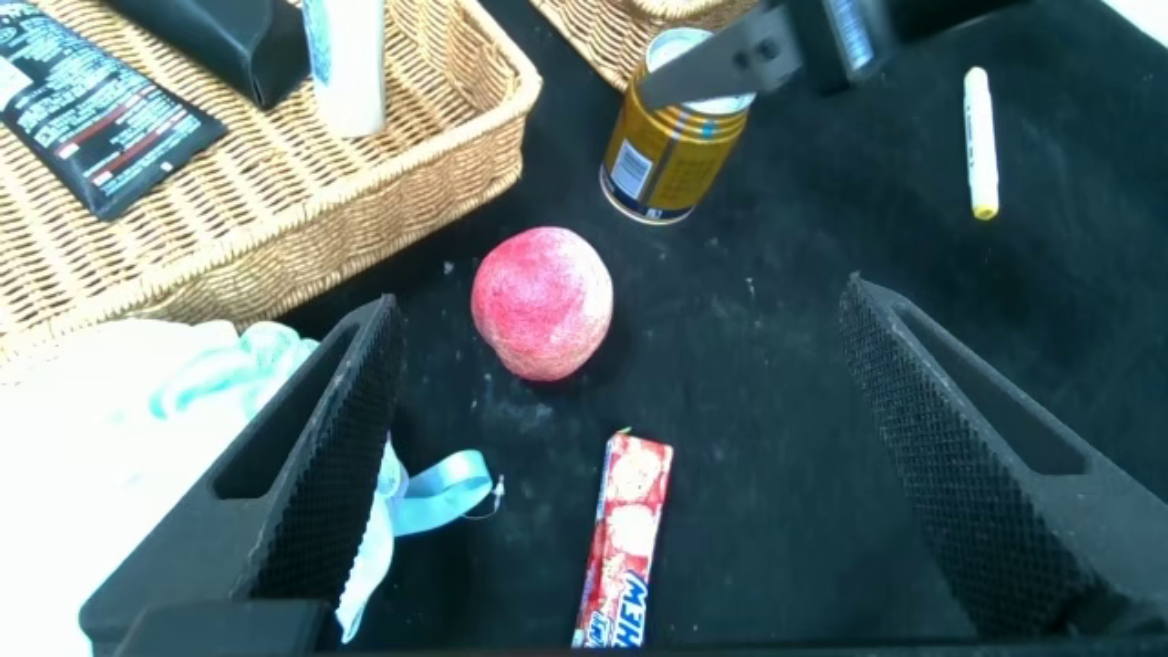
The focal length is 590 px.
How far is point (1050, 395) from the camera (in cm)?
36.3
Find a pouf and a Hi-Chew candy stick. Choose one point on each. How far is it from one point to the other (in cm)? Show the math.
Pouf: at (110, 382), depth ≈ 17.8 cm
Hi-Chew candy stick: at (626, 537), depth ≈ 26.0 cm
Gap in the image plane ≈ 18.2 cm
Depth gap = 26.0 − 17.8 = 8.2 cm
Straight-line distance = √(gap in the image plane² + depth gap²) = √(18.2² + 8.2²) = 20.0 cm
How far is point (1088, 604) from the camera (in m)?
0.064
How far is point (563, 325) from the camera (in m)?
0.257
